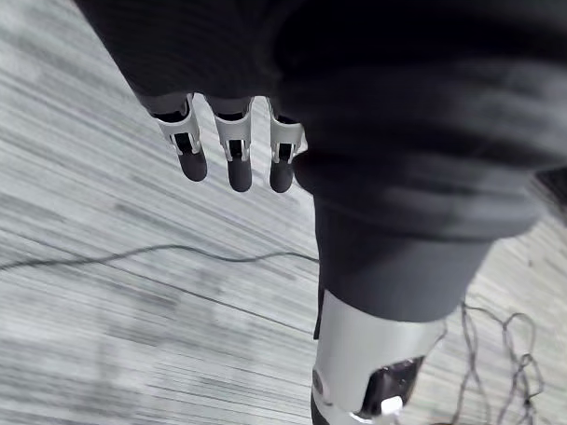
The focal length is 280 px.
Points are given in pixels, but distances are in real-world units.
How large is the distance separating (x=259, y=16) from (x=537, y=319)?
1.460 metres

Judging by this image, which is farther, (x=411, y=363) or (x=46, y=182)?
(x=46, y=182)

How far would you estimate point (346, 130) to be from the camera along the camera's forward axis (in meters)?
0.052

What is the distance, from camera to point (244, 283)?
1.885ft

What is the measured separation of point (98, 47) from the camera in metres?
0.585

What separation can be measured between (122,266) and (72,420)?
0.231 m

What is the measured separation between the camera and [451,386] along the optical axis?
75.9cm

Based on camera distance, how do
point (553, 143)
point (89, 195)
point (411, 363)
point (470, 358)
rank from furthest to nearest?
point (470, 358)
point (89, 195)
point (411, 363)
point (553, 143)

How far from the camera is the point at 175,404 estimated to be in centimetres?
46.5

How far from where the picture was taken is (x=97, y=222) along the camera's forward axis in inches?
19.56

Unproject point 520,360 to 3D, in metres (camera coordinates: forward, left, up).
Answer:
(0.928, -0.822, -0.512)

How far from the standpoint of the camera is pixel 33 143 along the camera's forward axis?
49.0 centimetres

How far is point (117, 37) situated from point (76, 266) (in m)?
0.515

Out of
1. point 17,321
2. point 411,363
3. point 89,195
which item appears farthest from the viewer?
point 89,195

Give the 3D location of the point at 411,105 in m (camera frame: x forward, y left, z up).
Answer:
(0.045, -0.020, 0.017)

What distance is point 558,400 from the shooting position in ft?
3.179

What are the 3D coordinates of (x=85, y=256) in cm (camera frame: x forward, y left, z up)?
(47.5, 32.7, -7.4)

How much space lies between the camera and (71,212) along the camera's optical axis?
0.485 metres

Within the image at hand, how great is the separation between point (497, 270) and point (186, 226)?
1.068 metres

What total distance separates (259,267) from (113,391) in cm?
31.3

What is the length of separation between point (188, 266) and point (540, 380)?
4.182 ft

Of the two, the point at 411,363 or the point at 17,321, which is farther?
the point at 17,321
